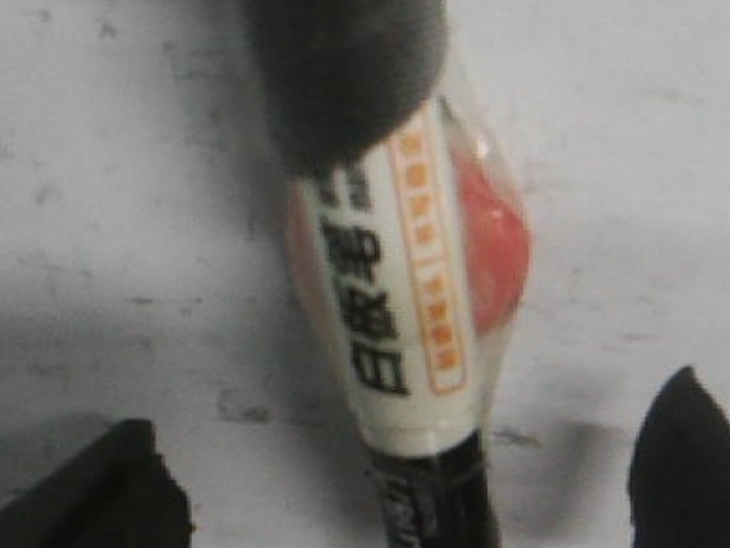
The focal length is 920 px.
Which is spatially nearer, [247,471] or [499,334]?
[499,334]

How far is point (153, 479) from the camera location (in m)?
0.111

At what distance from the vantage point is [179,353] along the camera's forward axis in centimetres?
13.4

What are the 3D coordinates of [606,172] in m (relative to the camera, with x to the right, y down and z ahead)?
(0.031, -0.013, 0.115)

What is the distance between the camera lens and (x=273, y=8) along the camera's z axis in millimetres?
80

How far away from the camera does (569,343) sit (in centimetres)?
12.8

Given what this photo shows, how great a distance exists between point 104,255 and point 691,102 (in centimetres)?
7.8

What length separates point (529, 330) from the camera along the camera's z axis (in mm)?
128

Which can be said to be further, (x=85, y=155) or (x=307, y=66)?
(x=85, y=155)

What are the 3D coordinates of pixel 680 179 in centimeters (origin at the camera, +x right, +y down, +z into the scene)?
(4.0, -1.2, 11.5)

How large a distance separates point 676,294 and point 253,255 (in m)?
0.057

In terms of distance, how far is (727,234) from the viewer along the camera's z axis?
11.8 cm

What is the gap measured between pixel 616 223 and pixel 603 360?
22 millimetres

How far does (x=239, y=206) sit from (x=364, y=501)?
0.174ft

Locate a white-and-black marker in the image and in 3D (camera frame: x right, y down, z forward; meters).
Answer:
(418, 396), at (0.006, 0.013, 0.100)

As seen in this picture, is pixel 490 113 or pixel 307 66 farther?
pixel 490 113

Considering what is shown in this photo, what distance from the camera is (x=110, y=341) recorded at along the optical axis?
0.134 metres

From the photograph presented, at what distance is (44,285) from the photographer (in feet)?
0.427
